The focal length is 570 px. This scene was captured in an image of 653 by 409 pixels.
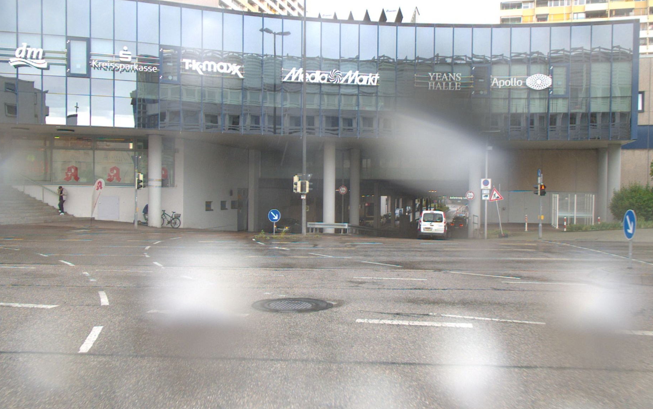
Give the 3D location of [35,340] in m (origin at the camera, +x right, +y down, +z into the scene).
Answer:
(-3.19, 1.42, 6.30)

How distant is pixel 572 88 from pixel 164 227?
29708mm

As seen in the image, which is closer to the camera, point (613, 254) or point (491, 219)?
point (613, 254)

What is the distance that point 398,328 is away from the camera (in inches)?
276

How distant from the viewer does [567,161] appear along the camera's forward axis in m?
42.6

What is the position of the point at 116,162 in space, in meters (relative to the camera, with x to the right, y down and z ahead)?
(-13.42, -2.56, 36.69)

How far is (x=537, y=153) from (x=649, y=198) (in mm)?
9492

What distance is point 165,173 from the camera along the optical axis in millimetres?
37816

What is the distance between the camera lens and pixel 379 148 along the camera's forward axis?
152ft

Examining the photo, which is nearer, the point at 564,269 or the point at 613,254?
the point at 564,269

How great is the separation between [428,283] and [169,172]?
29913 mm

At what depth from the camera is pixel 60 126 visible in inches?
1224

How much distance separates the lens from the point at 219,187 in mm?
43356

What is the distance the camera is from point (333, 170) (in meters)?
38.8

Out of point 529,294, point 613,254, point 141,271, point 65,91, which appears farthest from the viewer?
point 65,91

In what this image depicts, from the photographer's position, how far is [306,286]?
10.3 meters

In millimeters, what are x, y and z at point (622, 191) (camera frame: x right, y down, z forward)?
(18534, -756, 35738)

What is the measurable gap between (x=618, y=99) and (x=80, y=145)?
3437 cm

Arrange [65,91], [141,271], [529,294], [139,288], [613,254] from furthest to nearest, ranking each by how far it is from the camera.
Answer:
[65,91] → [613,254] → [141,271] → [139,288] → [529,294]

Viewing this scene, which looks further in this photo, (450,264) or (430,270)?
(450,264)

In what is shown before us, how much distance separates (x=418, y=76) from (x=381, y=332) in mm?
31026

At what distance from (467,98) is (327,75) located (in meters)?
9.04

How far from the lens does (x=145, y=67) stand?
3191 cm
